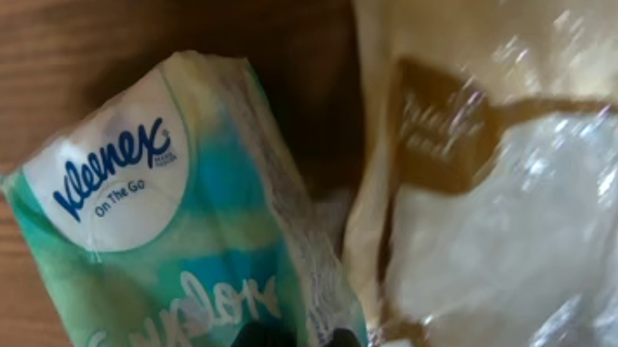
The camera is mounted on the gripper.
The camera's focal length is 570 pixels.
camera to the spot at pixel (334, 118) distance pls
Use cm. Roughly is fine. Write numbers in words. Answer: twelve centimetres
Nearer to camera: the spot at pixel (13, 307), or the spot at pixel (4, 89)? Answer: the spot at pixel (4, 89)
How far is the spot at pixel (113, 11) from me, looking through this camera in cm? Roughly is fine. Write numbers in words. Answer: twelve centimetres
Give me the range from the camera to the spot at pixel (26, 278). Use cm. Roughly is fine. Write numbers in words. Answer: nineteen centimetres
